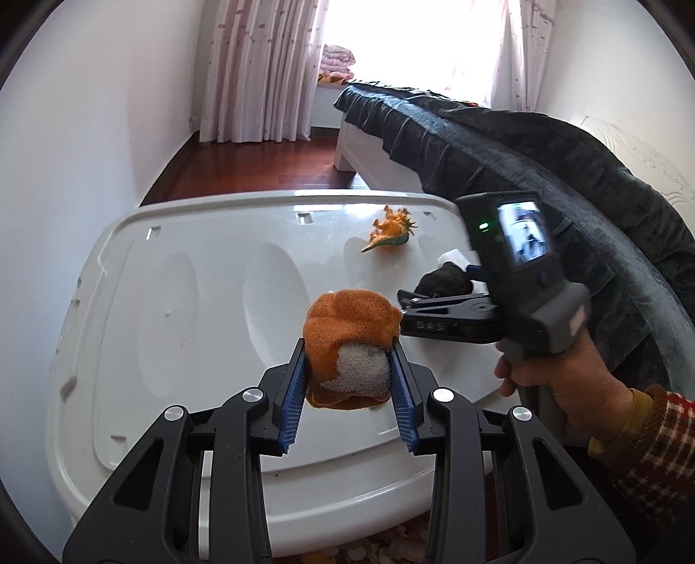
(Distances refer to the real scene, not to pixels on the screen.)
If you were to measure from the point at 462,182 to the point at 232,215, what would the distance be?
468 mm

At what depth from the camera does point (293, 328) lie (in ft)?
0.80

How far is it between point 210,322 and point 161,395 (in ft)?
0.28

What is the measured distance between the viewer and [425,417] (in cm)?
7.0

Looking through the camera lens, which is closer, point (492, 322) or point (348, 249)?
point (492, 322)

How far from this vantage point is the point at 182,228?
31.2 centimetres

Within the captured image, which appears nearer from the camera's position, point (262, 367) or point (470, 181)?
point (262, 367)

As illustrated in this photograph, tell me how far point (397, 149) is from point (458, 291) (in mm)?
625

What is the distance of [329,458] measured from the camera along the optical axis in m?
0.16

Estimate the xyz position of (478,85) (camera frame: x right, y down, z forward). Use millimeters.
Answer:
(1296, -1989, 1916)

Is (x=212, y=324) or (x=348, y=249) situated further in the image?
(x=348, y=249)

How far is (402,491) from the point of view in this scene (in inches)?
5.85

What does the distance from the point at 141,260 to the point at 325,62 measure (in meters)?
2.01

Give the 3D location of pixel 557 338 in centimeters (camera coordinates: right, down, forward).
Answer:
(11.3, 3.1, 11.1)

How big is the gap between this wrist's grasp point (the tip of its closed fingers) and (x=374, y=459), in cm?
10.8

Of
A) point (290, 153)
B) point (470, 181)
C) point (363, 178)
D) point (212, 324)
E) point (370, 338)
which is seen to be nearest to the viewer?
point (370, 338)

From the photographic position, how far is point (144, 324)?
204 millimetres

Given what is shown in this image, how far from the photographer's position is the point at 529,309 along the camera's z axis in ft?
0.42

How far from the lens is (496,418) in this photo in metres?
0.07

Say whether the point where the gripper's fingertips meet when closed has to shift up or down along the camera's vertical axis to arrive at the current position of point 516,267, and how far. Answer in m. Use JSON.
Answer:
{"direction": "up", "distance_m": 0.043}

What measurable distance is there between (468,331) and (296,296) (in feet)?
0.58

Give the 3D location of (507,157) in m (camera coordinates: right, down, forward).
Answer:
(0.322, -0.256, 0.434)

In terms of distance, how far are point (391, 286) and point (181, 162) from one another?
1551mm

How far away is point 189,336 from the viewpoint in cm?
21.2

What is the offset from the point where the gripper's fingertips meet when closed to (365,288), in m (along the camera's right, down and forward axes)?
(0.018, -0.028, 0.170)

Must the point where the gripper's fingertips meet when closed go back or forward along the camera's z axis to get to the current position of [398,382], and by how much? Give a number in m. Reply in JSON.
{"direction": "back", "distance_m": 0.041}

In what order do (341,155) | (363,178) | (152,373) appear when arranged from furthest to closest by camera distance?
1. (341,155)
2. (363,178)
3. (152,373)
